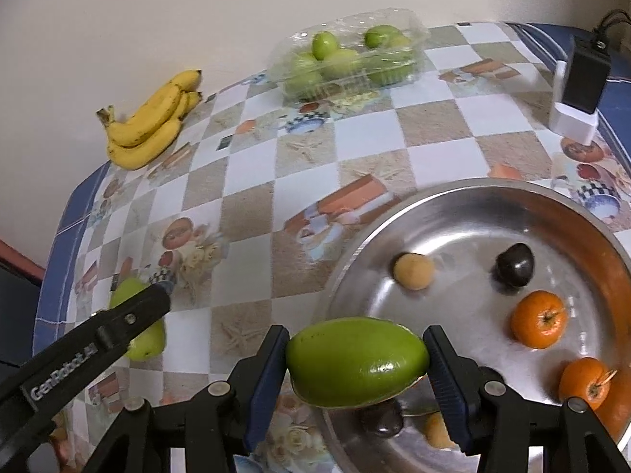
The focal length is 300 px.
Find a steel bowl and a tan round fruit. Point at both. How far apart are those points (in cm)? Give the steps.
Steel bowl: pixel (456, 209), depth ≈ 20.3 cm
Tan round fruit: pixel (414, 270), depth ≈ 19.6 cm
Difference across the image ≈ 5.5 cm
Depth difference = 20.3 - 19.6 = 0.7 cm
Total distance = sqrt(difference across the image^2 + depth difference^2) = sqrt(5.5^2 + 0.7^2) = 5.5 cm
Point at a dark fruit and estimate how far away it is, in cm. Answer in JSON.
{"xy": [515, 265], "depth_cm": 17.6}
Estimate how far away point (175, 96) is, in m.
0.355
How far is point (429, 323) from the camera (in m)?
0.197
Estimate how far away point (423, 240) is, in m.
0.212
